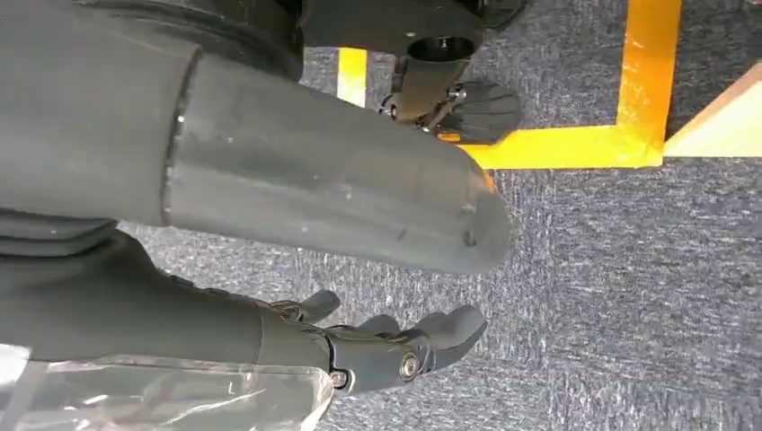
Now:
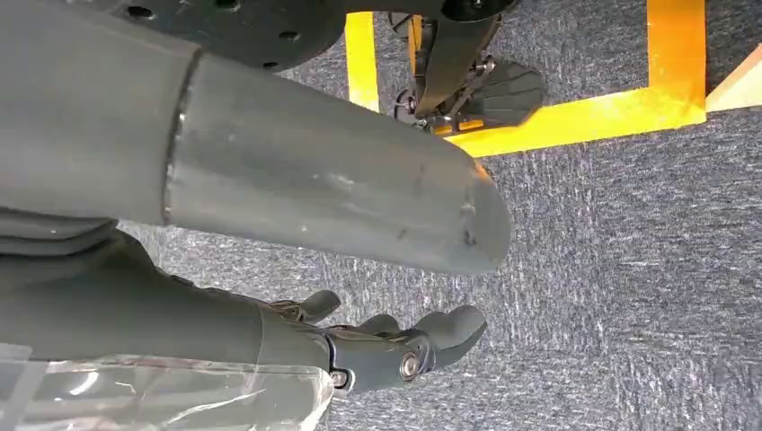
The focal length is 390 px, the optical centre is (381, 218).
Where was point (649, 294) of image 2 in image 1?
[590, 318]
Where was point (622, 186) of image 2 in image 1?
[580, 215]
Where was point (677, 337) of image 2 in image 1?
[610, 360]
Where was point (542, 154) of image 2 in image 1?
[511, 175]
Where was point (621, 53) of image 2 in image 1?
[595, 89]
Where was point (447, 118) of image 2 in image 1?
[425, 129]
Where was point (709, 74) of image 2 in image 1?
[670, 121]
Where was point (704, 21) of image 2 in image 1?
[673, 70]
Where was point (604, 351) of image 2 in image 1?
[544, 365]
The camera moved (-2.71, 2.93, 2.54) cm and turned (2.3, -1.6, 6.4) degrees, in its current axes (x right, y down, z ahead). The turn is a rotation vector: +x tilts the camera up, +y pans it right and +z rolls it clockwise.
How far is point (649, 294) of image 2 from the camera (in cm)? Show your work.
In image 1: (590, 318)
Lens distortion: small
With the camera's turn undone = (590, 318) rotated by (-2.3, 1.6, -6.4) degrees = (617, 311)
Parallax in x = 617 − 649 = -32 px
Pixels from centre = 617 − 381 = 236 px
Depth = (focal length × move right − pixels from centre × move ahead) / parallax = (390 × (-2.71) − 236 × 2.54) / (-32) = (-1056.9 − 599.44) / (-32) = -1656.34 / (-32) = 51.8 cm
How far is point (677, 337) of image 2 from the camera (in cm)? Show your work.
In image 1: (610, 360)
Lens distortion: small
With the camera's turn undone = (610, 360) rotated by (-2.3, 1.6, -6.4) degrees = (644, 353)
Parallax in x = 644 − 677 = -33 px
Pixels from centre = 644 − 381 = 263 px
Depth = (focal length × move right − pixels from centre × move ahead) / parallax = (390 × (-2.71) − 263 × 2.54) / (-33) = (-1056.9 − 668.02) / (-33) = -1724.92 / (-33) = 52.3 cm
